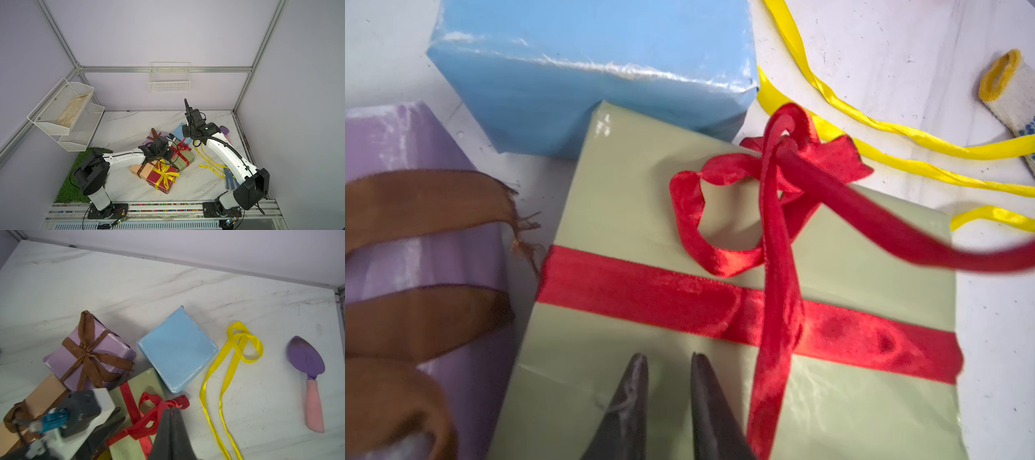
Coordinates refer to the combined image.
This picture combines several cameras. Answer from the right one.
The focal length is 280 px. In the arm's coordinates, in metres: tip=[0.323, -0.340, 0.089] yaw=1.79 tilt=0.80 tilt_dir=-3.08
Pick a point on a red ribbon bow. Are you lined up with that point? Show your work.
Red ribbon bow: at (718, 219)
Spot straight below the gripper: (673, 368)
Error right in the image ≈ 0.018 m
Error up in the image ≈ 0.050 m
Image right, in the arm's axes = (cos(yaw), sin(yaw)) = (cos(1.79), sin(1.79)) = (-0.217, 0.976)
Image up, in the arm's axes = (-sin(yaw), cos(yaw)) = (-0.976, -0.217)
Move = error right * image right + error up * image up = 0.018 * (-0.217, 0.976) + 0.050 * (-0.976, -0.217) = (-0.053, 0.007) m
Goal = tip + move = (0.323, -0.340) + (-0.053, 0.007) = (0.270, -0.333) m
Distance to move = sqrt((-0.053)^2 + 0.007^2) = 0.053 m
Lined up (within 0.02 m)? 0.053 >= 0.02, so no
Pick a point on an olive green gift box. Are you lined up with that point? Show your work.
Olive green gift box: at (636, 207)
Spot straight below the gripper: (673, 368)
Error right in the image ≈ -0.015 m
Error up in the image ≈ 0.054 m
Image right, in the arm's axes = (cos(yaw), sin(yaw)) = (cos(1.79), sin(1.79)) = (-0.217, 0.976)
Image up, in the arm's axes = (-sin(yaw), cos(yaw)) = (-0.976, -0.217)
Move = error right * image right + error up * image up = -0.015 * (-0.217, 0.976) + 0.054 * (-0.976, -0.217) = (-0.049, -0.026) m
Goal = tip + move = (0.323, -0.340) + (-0.049, -0.026) = (0.274, -0.366) m
Distance to move = sqrt((-0.049)^2 + (-0.026)^2) = 0.055 m
Lined up (within 0.02 m)? 0.055 >= 0.02, so no
